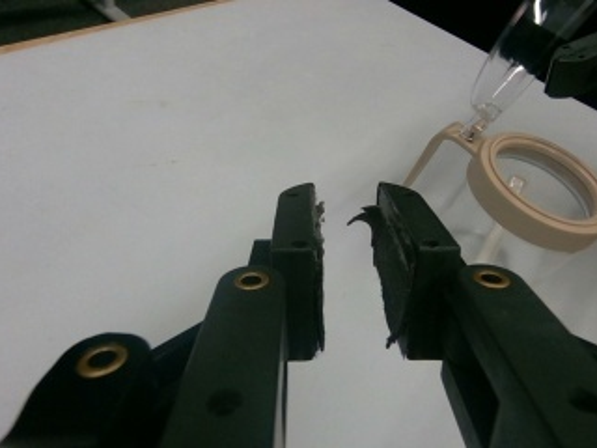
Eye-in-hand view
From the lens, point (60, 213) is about 25.4 cm away.
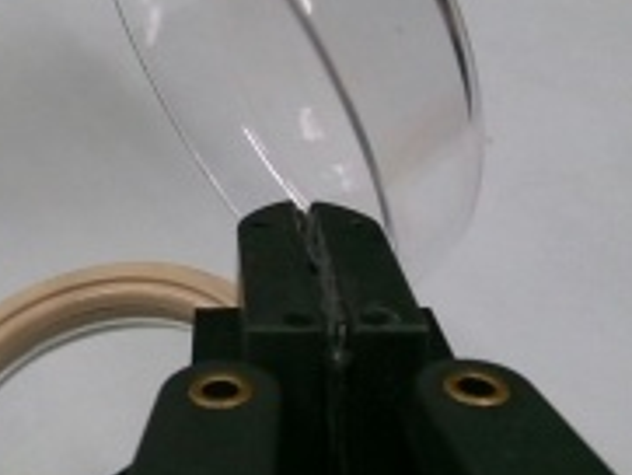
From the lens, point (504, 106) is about 35.5 cm away.
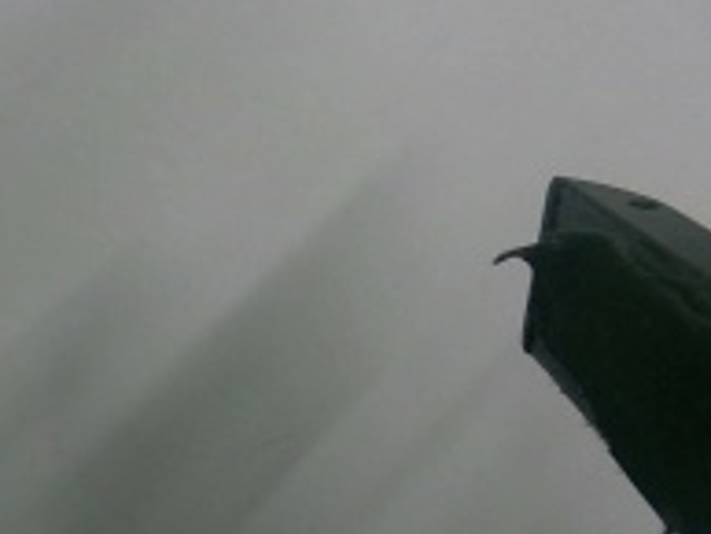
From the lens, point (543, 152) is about 15.4 cm away.
